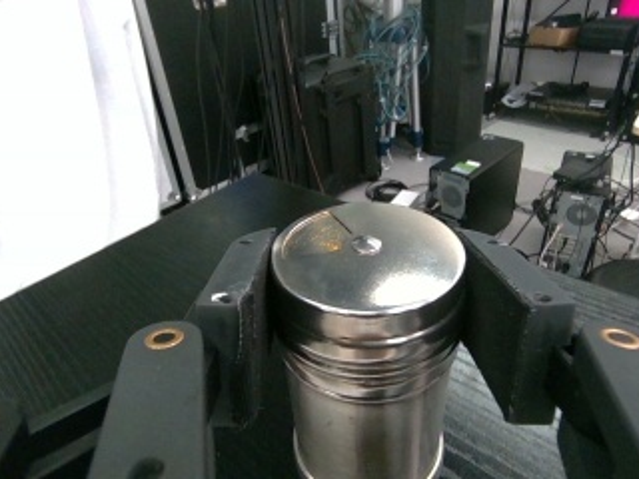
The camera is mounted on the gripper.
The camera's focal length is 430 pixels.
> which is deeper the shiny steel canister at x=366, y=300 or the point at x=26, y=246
The point at x=26, y=246.
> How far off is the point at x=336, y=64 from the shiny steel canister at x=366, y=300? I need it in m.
2.00 m.
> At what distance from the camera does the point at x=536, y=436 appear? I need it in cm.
14 cm.
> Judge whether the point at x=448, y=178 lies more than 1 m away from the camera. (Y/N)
Y.
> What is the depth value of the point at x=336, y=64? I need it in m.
1.91 m.
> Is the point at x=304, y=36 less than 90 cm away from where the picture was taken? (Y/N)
N.
